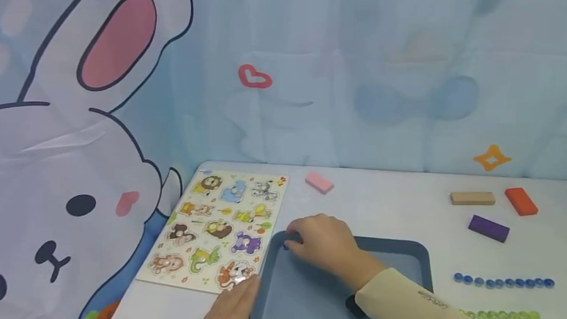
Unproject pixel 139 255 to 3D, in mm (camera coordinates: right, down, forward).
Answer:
(-272, 200, 683)

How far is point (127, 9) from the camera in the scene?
19.78 inches

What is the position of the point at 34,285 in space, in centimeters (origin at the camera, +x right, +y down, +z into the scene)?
(-33.2, 18.6, 49.1)

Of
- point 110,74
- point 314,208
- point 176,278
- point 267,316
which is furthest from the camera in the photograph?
point 314,208

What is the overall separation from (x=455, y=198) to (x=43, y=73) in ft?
2.338

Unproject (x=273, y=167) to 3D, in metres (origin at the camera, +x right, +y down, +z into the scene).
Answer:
(-0.022, 0.021, 0.823)

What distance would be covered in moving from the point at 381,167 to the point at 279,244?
0.978 ft

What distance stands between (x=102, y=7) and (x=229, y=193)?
46.7 cm

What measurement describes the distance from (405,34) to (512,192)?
40.7 cm

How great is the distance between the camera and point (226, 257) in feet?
2.203

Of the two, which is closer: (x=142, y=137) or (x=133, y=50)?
(x=133, y=50)

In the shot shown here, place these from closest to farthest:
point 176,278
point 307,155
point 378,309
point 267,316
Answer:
1. point 378,309
2. point 267,316
3. point 176,278
4. point 307,155

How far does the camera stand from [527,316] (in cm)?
51.9

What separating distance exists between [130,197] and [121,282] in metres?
0.173

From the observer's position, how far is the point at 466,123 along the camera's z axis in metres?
0.625

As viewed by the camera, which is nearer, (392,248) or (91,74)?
(91,74)

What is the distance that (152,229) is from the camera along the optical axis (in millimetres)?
713

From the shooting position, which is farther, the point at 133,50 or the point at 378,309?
the point at 133,50

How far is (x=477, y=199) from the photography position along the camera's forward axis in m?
0.665

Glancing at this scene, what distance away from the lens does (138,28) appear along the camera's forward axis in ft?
1.749

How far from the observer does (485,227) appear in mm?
620

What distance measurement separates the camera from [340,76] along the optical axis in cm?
61.8

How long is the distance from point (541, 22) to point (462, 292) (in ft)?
1.497
